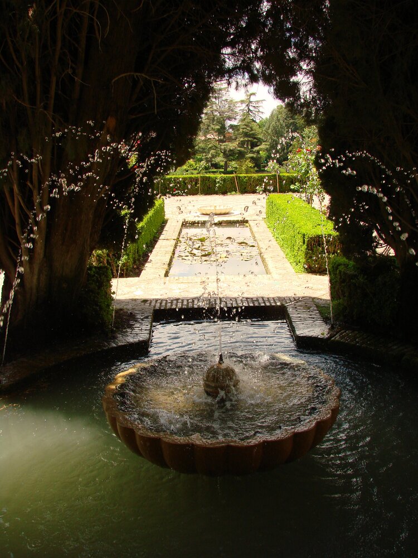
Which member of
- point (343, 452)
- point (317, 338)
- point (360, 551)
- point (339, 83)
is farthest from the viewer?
point (317, 338)

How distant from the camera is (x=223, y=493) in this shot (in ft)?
9.86

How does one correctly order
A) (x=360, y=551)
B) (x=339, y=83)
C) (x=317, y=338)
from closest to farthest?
(x=360, y=551) → (x=339, y=83) → (x=317, y=338)

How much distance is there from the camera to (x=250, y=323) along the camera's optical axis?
244 inches

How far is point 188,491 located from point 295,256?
23.1 feet

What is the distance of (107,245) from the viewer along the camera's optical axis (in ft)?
21.1

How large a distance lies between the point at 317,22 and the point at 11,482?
5.02m

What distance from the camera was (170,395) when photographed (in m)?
3.58

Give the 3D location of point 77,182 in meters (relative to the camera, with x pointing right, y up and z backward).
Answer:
(-1.40, 1.03, -5.20)

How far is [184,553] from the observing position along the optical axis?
8.36ft

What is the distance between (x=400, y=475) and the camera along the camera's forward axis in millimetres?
3127

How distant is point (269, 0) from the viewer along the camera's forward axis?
536 cm

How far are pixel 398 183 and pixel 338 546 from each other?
3.61 metres

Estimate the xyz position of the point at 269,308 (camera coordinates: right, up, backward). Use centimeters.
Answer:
(80, -39, -642)

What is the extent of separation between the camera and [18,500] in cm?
300

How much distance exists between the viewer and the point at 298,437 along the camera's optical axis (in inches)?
109

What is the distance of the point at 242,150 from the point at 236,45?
28652 millimetres

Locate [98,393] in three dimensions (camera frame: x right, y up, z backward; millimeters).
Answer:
(-1004, -1034, -4406)

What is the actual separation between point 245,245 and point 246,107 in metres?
28.6

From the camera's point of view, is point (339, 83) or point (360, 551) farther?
point (339, 83)

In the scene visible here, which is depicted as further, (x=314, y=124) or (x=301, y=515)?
(x=314, y=124)

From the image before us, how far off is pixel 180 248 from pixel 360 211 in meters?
6.77

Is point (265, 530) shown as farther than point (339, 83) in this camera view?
No
